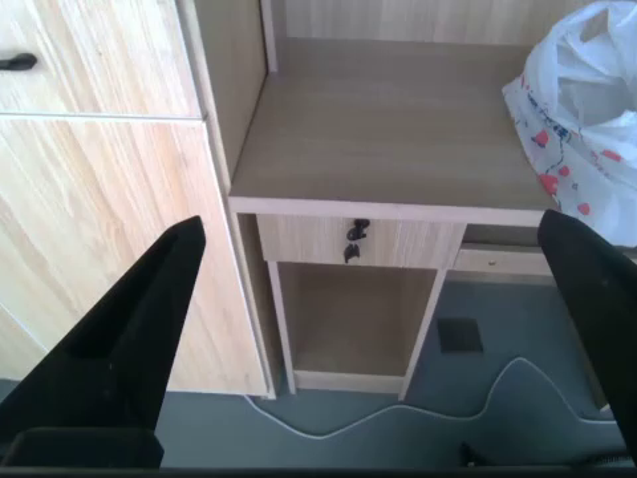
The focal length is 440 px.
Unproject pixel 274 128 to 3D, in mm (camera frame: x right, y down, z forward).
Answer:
(-66, -164, 655)

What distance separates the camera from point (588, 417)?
1001 millimetres

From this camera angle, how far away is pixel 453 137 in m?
0.641

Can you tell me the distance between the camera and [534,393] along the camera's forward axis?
103.9cm

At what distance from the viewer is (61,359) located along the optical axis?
0.266 ft

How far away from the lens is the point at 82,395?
7.7 centimetres

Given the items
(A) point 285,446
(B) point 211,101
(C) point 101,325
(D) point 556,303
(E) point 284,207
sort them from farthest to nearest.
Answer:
(D) point 556,303 → (A) point 285,446 → (E) point 284,207 → (B) point 211,101 → (C) point 101,325

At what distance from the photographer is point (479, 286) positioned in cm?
123.3

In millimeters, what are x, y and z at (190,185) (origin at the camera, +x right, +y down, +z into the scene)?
(-158, -66, 545)

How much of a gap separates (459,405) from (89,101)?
0.972 meters

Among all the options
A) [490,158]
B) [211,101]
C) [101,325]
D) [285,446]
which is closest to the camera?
[101,325]

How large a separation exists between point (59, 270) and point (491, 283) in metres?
1.070

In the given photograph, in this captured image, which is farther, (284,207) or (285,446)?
(285,446)

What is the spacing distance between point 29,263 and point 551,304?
1217 mm

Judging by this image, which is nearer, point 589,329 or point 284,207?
point 589,329

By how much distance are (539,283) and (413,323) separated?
0.589 metres

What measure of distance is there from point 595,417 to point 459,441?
1.094 feet

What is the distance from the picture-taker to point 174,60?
0.430 m

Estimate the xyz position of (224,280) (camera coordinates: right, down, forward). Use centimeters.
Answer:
(-14.5, 6.7, 68.2)

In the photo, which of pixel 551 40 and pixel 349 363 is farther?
pixel 349 363

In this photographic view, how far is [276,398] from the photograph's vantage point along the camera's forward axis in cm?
104.4

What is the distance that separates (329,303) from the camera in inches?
42.87

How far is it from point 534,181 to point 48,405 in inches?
24.41
